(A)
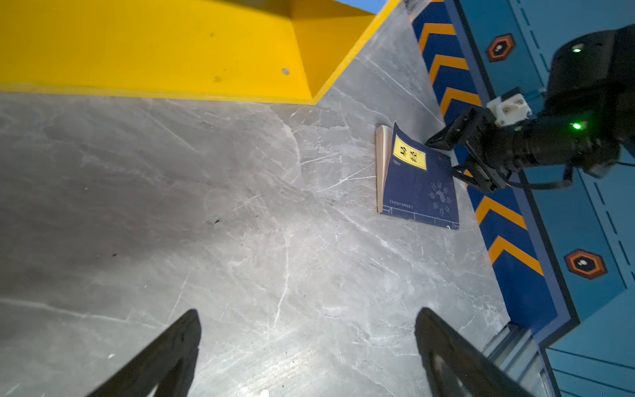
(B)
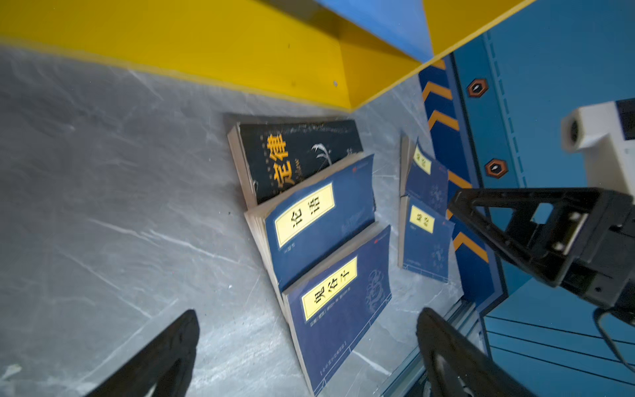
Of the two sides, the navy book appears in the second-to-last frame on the right.
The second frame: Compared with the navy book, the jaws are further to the left in the image.
